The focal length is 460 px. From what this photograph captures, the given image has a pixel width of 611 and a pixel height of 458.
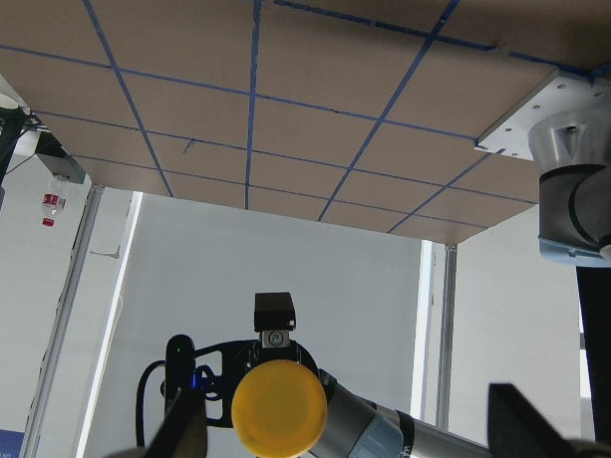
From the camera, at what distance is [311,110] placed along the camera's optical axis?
846mm

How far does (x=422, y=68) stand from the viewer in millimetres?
687

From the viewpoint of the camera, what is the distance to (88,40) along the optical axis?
2.401ft

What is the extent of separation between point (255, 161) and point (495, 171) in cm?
54.9

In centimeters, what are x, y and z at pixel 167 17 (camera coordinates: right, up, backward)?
(-19.5, 30.0, -65.4)

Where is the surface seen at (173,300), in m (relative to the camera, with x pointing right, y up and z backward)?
(-0.653, -0.354, -2.303)

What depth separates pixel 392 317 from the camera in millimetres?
2420

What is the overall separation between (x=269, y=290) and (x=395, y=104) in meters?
1.706

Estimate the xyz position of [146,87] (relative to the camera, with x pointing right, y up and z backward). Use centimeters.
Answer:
(-29.1, 25.9, -84.4)

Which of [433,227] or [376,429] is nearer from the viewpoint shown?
[376,429]

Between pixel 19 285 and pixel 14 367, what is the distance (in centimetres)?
38.7

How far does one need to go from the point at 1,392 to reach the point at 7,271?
1.854 feet

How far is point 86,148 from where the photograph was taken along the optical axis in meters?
1.170

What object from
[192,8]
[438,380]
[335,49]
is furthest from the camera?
[438,380]

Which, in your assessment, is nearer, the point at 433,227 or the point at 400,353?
the point at 433,227

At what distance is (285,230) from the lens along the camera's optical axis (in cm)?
244.7

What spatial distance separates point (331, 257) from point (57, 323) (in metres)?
1.432

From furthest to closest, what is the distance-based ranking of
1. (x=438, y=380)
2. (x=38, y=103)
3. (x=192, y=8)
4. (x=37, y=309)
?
(x=37, y=309), (x=438, y=380), (x=38, y=103), (x=192, y=8)

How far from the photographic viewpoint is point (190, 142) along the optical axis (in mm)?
1055

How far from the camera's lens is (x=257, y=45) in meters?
0.687

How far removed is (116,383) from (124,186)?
1.197 metres

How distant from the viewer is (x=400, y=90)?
0.750m

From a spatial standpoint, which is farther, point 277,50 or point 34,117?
point 34,117
